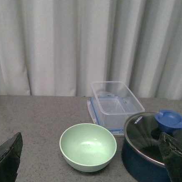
How far is the dark blue pot at column 148, row 168 from the fingertips, broken down into sideways, up-down and forward-back in centimetres? Answer in JSON. Positive means left and down and forward.

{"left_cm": -13.9, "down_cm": 21.0, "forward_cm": 13.7}

Tell the distance of the fingers tips to the blue knob at column 170, row 119. (Unit: centimetres) Answer in JSON.

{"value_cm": 31.1}

